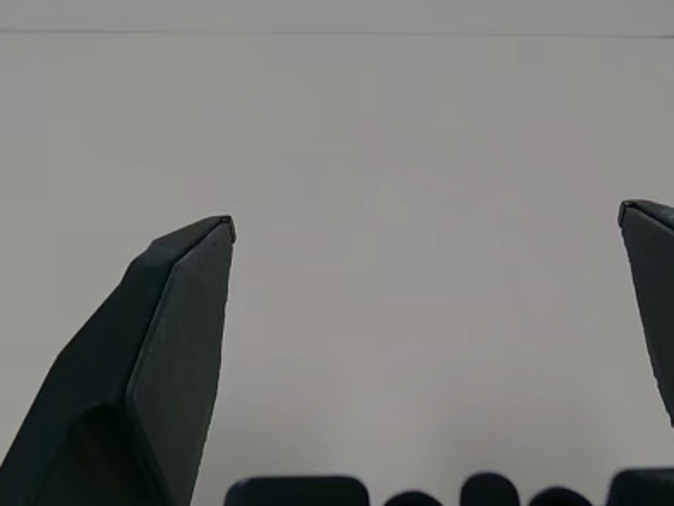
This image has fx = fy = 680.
depth to point (59, 385): 8 centimetres
point (28, 465) vs point (168, 386) closest: Point (28, 465)
distant one of point (50, 434), point (655, 313): Point (655, 313)
point (515, 467) camera depth: 19 centimetres
point (158, 498) depth (from camera): 9 centimetres
3D distance between point (50, 434) and point (158, 498): 2 centimetres
